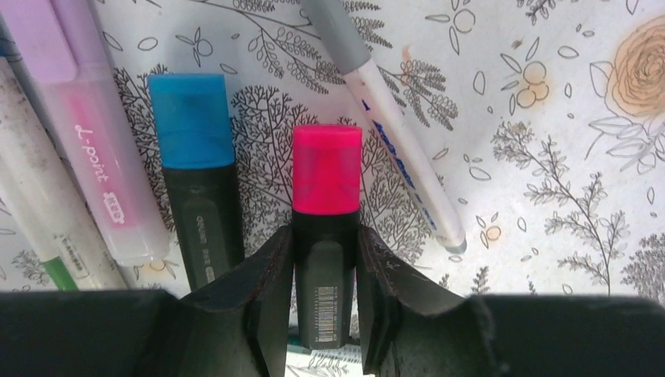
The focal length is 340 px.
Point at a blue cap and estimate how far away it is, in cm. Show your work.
Location: (187, 96)
Opposite edges: (185, 74), (198, 169)
Apparent span = √((198 - 185)² + (169 - 74)²) = 96 px
True span ≈ 3.3 cm
Distance = focal length × true span / apparent span = 340 × 3.3 / 96 = 11.7 cm
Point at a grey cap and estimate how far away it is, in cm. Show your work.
Location: (338, 31)
Opposite edges: (322, 38), (351, 21)
Apparent span = √((351 - 322)² + (38 - 21)²) = 34 px
True span ≈ 1.3 cm
Distance = focal length × true span / apparent span = 340 × 1.3 / 34 = 13.0 cm
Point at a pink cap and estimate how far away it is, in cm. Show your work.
Location: (326, 144)
Opposite edges: (327, 125), (327, 214)
Apparent span = 214 - 125 = 89 px
True span ≈ 3.3 cm
Distance = focal length × true span / apparent span = 340 × 3.3 / 89 = 12.6 cm
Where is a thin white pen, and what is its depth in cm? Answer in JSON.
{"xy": [35, 170], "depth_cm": 12.1}
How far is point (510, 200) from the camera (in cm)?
15.5
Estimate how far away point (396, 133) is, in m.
0.14
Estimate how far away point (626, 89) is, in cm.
14.0
